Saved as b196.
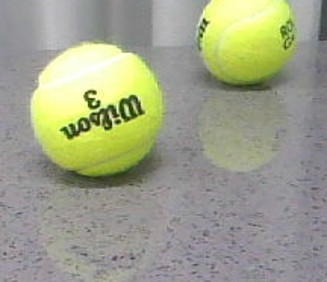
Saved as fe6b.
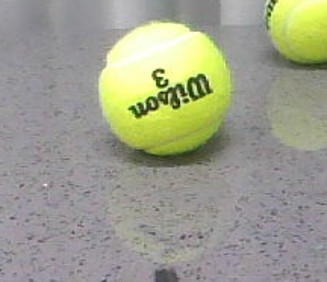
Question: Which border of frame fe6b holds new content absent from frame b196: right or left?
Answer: Left

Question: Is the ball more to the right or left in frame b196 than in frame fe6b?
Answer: Left

